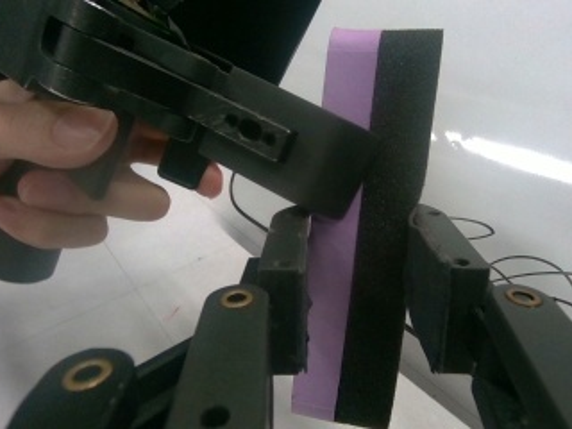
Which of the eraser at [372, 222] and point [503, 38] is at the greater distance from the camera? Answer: point [503, 38]
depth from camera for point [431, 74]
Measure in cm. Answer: approx. 7.9 cm
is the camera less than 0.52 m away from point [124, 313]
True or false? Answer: true
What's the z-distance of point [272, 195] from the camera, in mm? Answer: approx. 294 mm
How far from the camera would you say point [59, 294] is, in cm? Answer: approx. 28.5 cm
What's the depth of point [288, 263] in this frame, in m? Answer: approx. 0.073 m
